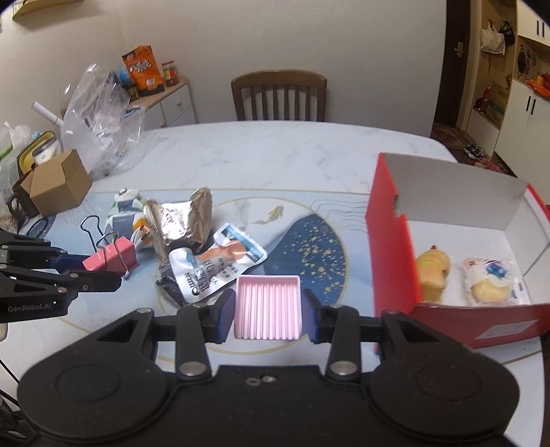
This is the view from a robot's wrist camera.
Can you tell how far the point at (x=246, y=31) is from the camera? around 90 cm
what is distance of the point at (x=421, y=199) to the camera around 31 cm
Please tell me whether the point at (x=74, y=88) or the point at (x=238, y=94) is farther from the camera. the point at (x=238, y=94)
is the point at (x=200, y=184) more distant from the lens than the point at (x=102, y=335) yes
